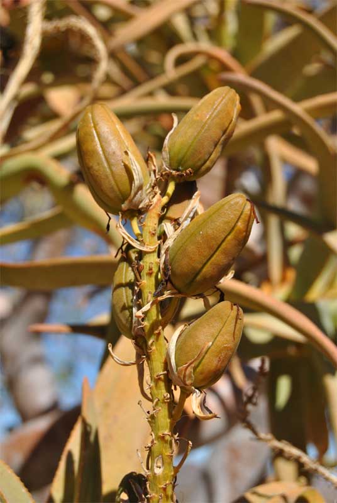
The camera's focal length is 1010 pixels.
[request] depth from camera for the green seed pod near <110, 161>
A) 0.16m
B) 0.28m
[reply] B)
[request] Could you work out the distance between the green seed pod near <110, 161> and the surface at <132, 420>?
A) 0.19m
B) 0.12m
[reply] B)
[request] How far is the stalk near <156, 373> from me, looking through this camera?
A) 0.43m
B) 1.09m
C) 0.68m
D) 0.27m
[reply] D)
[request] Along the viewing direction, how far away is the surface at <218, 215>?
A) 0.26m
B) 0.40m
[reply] A)
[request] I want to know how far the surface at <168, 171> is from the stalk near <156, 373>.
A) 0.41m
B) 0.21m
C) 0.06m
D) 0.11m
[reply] C)
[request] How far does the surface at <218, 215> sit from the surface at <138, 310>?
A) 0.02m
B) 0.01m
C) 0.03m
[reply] C)
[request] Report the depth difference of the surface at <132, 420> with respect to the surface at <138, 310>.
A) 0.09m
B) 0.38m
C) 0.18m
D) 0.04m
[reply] A)
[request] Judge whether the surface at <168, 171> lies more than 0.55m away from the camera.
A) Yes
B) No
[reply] B)
